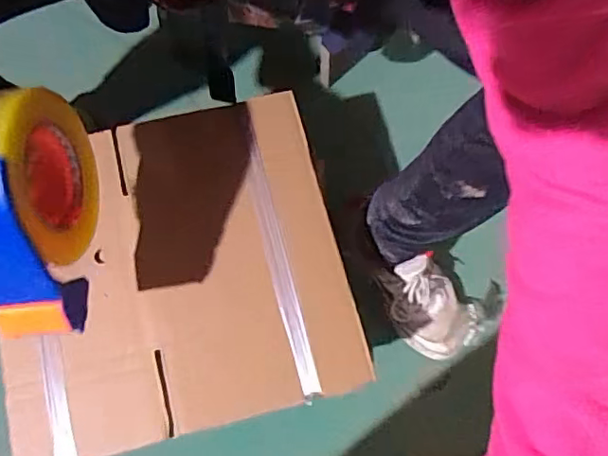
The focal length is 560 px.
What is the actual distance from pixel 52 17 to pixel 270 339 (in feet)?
1.76

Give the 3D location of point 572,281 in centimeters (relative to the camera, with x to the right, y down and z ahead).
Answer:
(15.6, 3.1, 33.3)

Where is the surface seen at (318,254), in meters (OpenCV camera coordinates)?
(0.015, 0.026, 0.570)

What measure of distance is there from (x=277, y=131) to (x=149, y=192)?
0.15m

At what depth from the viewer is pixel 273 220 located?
22.65 inches

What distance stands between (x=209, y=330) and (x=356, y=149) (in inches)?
15.49

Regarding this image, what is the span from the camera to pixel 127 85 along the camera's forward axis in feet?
2.52

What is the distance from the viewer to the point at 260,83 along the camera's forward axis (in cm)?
84.5

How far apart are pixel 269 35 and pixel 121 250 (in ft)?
1.46

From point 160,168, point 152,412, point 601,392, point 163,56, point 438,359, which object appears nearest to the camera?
point 601,392

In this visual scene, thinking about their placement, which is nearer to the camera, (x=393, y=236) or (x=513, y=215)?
(x=513, y=215)

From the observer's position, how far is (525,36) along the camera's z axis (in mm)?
260

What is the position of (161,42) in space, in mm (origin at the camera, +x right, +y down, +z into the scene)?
(-203, -265, 783)

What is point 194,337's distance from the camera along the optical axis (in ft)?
1.76

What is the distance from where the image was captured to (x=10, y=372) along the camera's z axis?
539 millimetres

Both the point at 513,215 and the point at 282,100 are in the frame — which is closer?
the point at 513,215

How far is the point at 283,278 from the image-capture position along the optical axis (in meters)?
0.56

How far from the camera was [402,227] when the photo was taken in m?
0.62

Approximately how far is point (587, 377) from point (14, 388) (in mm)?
489

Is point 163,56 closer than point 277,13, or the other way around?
point 277,13

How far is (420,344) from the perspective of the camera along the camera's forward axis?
0.72m

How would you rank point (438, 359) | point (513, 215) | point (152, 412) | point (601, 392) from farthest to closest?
point (438, 359) → point (152, 412) → point (513, 215) → point (601, 392)

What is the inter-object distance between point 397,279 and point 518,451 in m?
0.34
